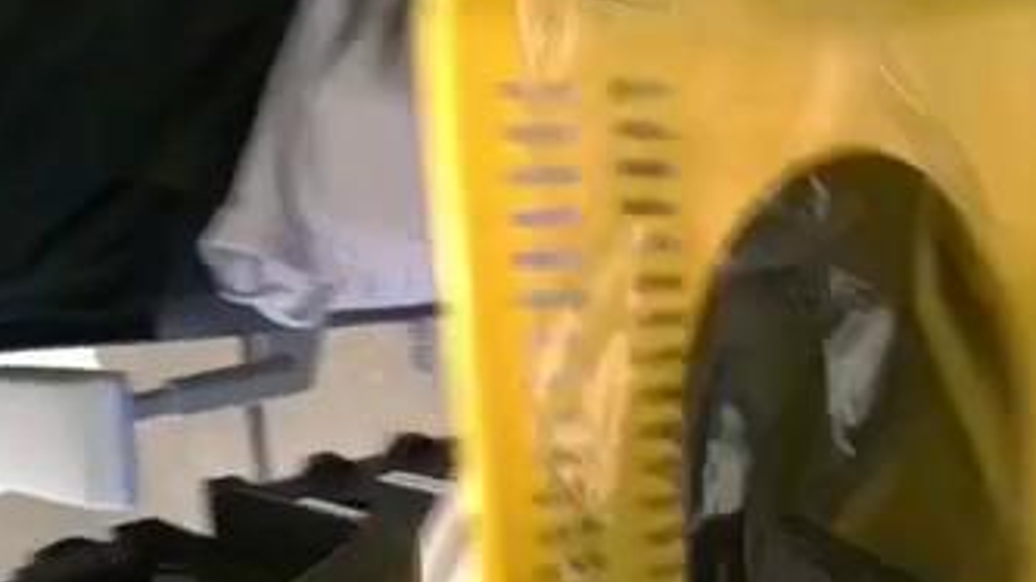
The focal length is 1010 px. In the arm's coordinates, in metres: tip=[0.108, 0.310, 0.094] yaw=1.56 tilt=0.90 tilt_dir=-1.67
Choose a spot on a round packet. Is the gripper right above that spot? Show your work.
Round packet: at (810, 490)
Where the gripper would land: (831, 460)
Gap right in the picture ≈ -0.003 m
Gap up in the picture ≈ -0.005 m
Picture right, in the arm's axes = (cos(yaw), sin(yaw)) = (cos(1.56), sin(1.56)) = (0.011, 1.000)
Picture up, in the arm's axes = (-sin(yaw), cos(yaw)) = (-1.000, 0.011)
Move = gap right · picture right + gap up · picture up = -0.003 · (0.011, 1.000) + (-0.005) · (-1.000, 0.011) = (0.005, -0.003) m
Target = tip + move = (0.108, 0.310) + (0.005, -0.003) = (0.113, 0.307) m
Length of the move = √(0.005² + (-0.003)²) = 0.006 m
Lined up (within 0.02 m)? 0.006 < 0.02, so yes
